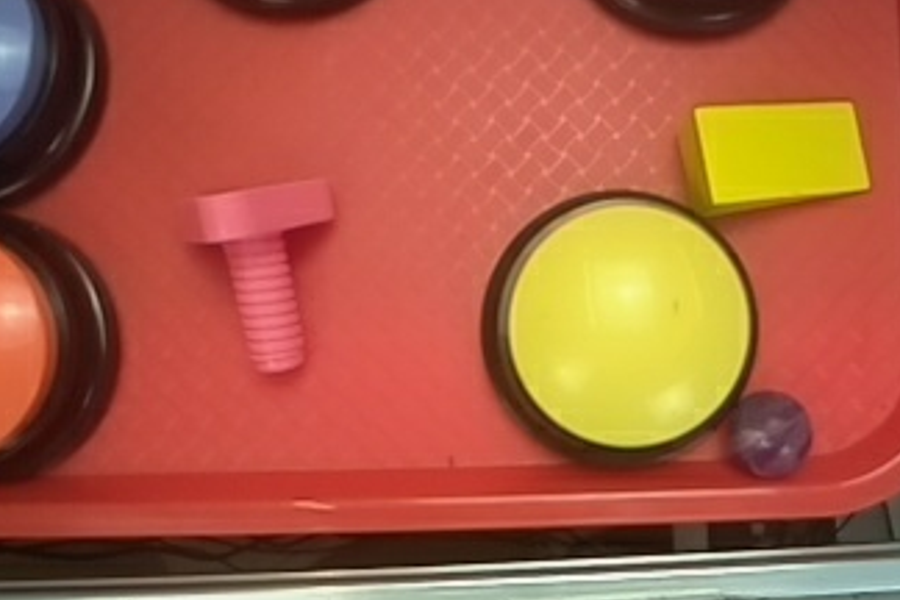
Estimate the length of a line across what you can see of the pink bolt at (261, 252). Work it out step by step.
Real size ≈ 5.6 cm
Edge pixels: (261, 187), (261, 370)
Apparent size = 370 - 187 = 183 px
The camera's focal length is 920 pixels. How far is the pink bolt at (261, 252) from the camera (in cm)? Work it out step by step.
Depth = focal length * real size / apparent size = 920 * 5.6 / 183 = 28.2 cm
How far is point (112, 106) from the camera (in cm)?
29.7
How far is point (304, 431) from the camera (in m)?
0.294
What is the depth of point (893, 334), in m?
0.301
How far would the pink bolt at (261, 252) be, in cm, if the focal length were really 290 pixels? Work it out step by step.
Depth = focal length * real size / apparent size = 290 * 5.6 / 183 = 8.9 cm
